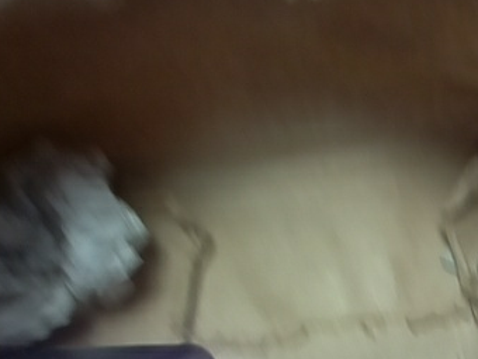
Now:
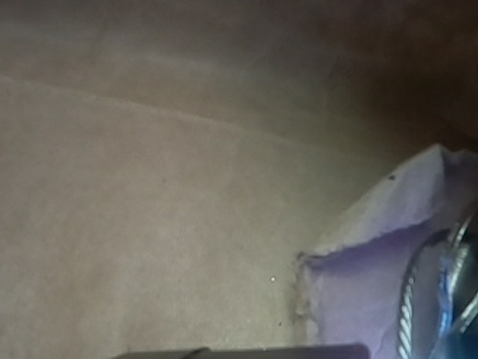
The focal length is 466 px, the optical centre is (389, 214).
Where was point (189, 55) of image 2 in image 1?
[358, 149]
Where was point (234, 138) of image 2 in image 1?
[391, 178]
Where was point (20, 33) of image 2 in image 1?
[289, 165]
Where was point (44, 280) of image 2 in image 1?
[354, 254]
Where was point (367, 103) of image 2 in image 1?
[438, 140]
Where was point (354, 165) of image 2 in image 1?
[443, 171]
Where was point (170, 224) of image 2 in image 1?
[385, 221]
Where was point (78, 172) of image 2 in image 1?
[343, 213]
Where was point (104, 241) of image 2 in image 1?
[366, 234]
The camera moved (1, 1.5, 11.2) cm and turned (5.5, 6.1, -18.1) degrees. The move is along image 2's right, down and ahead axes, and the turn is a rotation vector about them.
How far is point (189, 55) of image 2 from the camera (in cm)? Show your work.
Same point in image 1: (358, 149)
Lens distortion: too large to triangulate
Depth: about 8.7 cm
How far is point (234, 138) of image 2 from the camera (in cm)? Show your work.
Same point in image 1: (391, 178)
Lens distortion: small
Without the rotation = (391, 178) rotated by (-5.5, -6.1, 18.1) degrees = (346, 217)
Disparity in x = 346 - 234 = 112 px
Pixels from centre = 346 - 389 = -43 px
Depth = (focal length * move right - pixels from centre * move ahead) / disparity = (466 * 1 - (-43) * 11.2) / 112 = (466 - (-481.6)) / 112 = 947.6 / 112 = 8.5 cm
